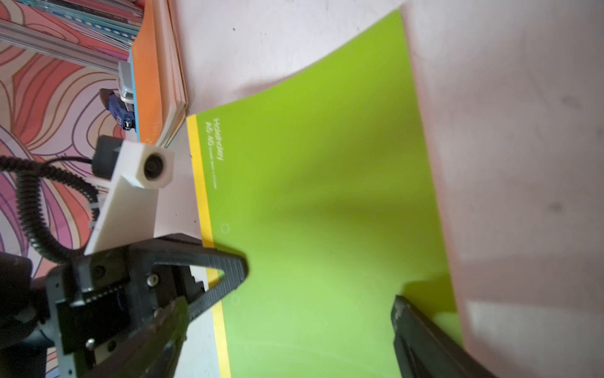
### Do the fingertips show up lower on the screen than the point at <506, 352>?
No.

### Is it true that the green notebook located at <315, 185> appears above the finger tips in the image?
Yes.

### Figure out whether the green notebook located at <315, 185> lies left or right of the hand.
Right.

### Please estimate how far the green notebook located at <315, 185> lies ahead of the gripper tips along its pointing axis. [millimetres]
Approximately 52 millimetres.

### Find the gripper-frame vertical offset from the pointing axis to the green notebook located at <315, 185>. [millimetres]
33 millimetres up.

